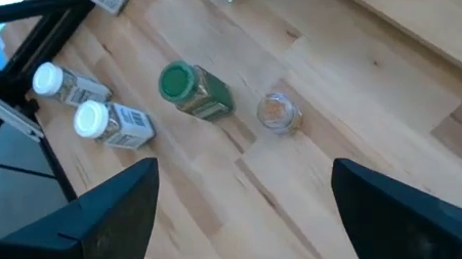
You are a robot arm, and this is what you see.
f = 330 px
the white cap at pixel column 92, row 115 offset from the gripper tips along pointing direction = 27.8 cm
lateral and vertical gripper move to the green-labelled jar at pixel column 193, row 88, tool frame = left by 3.4 cm and down by 3.9 cm
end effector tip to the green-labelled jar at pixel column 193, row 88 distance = 24.3 cm
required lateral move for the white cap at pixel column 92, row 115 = left
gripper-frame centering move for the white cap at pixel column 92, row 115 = left by 15.9 cm and down by 8.4 cm
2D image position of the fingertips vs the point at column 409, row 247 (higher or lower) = higher
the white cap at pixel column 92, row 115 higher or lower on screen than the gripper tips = higher
